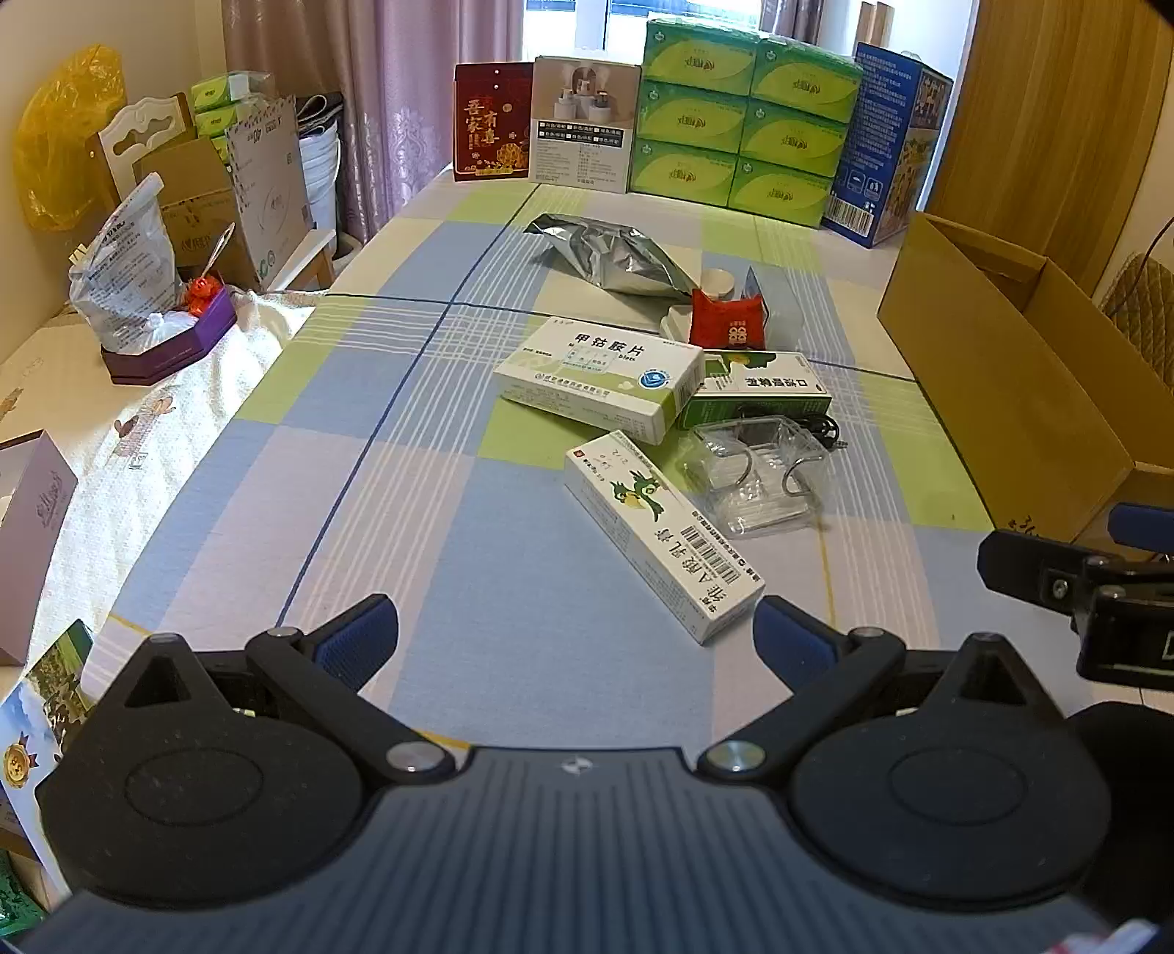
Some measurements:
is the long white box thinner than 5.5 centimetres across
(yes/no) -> yes
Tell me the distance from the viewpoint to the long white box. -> From the viewpoint of this photo, the long white box is 27.6 centimetres away.
